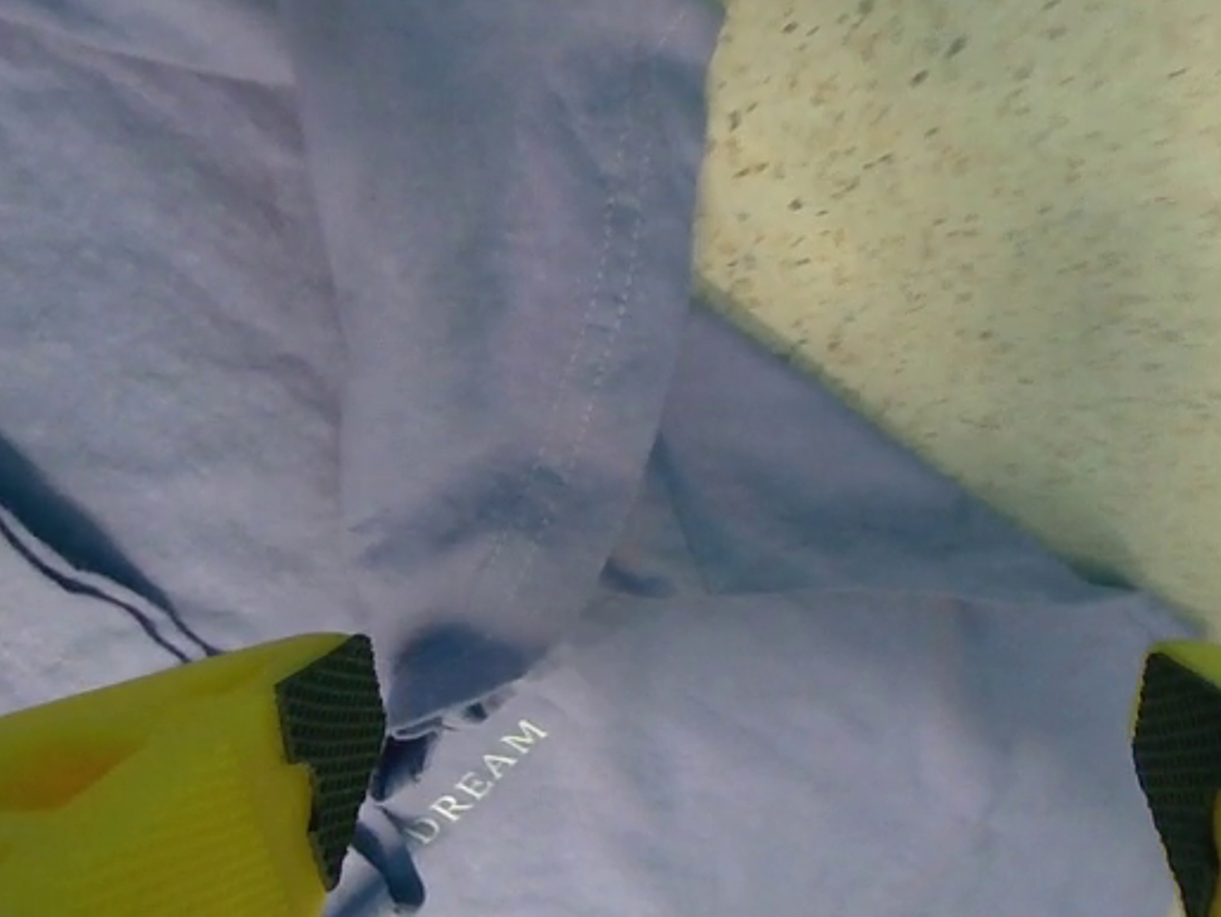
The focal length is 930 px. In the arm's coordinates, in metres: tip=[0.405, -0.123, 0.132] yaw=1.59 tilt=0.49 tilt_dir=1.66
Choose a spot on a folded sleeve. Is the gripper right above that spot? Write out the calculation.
Folded sleeve: pixel (500, 253)
Spot straight below the gripper: (500, 321)
Gap right in the picture ~ 0.002 m
Gap up in the picture ~ 0.013 m
Picture right, in the arm's axes = (cos(yaw), sin(yaw)) = (cos(1.59), sin(1.59)) = (-0.019, 1.000)
Picture up, in the arm's axes = (-sin(yaw), cos(yaw)) = (-1.000, -0.019)
Move = gap right * picture right + gap up * picture up = 0.002 * (-0.019, 1.000) + 0.013 * (-1.000, -0.019) = (-0.013, 0.002) m
Goal = tip + move = (0.405, -0.123) + (-0.013, 0.002) = (0.392, -0.121) m
Length of the move = sqrt((-0.013)**2 + 0.002**2) = 0.013 m
Lined up (within 0.02 m)? 0.013 < 0.02, so yes
